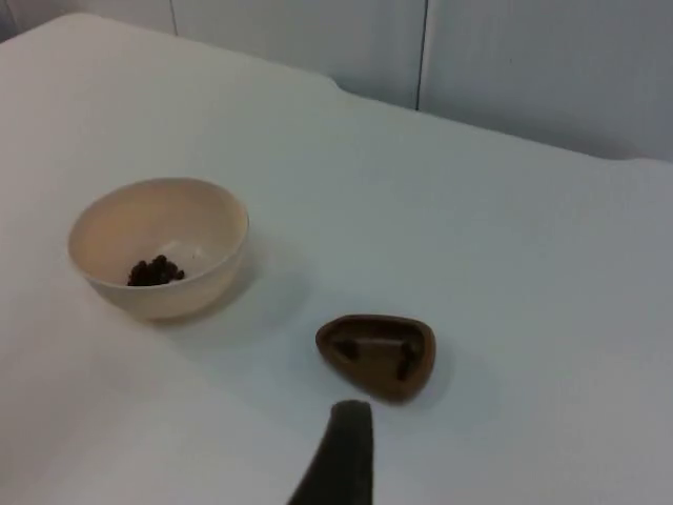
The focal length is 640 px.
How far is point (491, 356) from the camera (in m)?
0.519
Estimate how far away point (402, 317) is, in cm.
52.2
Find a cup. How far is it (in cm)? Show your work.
Pixel: (378, 357)
Endpoints: (320, 352), (434, 363)
Size in pixels = √((434 − 320)² + (363 − 352)²) = 115 px
True size ≈ 9.0 cm
Depth = focal length × true size / size in pixels = 640 × 9.0 / 115 = 50.1 cm
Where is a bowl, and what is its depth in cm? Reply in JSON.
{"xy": [159, 245], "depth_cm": 60.3}
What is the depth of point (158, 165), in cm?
72.6
